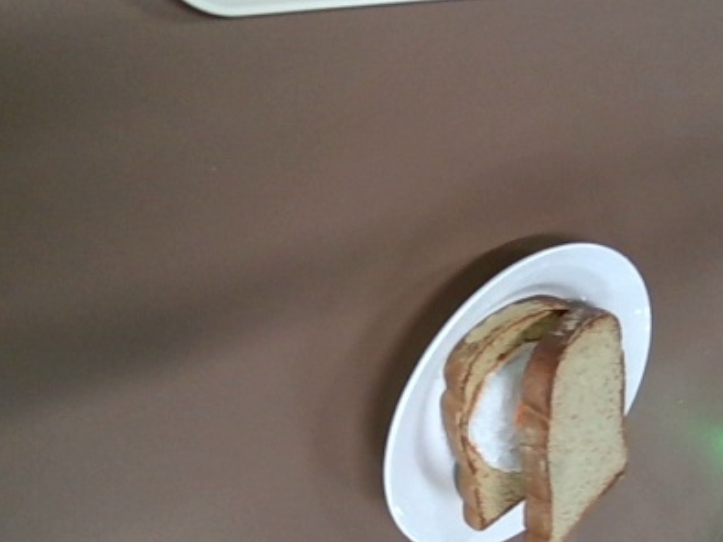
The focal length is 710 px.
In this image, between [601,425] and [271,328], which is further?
[601,425]

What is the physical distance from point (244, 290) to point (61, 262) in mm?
79

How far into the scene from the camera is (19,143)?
26.4 cm

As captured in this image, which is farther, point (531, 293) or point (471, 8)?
point (531, 293)

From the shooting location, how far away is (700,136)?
1.582ft

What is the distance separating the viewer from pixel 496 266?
1.380 ft

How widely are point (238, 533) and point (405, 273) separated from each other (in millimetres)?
169

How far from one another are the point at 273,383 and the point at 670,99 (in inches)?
12.20

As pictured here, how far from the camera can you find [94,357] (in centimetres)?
30.8

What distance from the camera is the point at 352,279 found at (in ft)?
1.201

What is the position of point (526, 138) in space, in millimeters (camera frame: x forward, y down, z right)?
(393, -74, 93)

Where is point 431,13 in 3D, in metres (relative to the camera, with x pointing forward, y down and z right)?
(0.331, -0.119, 0.033)

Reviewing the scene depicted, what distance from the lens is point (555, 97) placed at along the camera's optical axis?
0.393 meters

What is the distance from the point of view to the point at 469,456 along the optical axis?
1.428 ft

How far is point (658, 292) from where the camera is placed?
527 mm

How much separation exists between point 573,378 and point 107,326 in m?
0.254

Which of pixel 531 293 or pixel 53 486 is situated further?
pixel 531 293

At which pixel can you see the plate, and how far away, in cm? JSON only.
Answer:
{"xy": [425, 478], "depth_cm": 43.7}
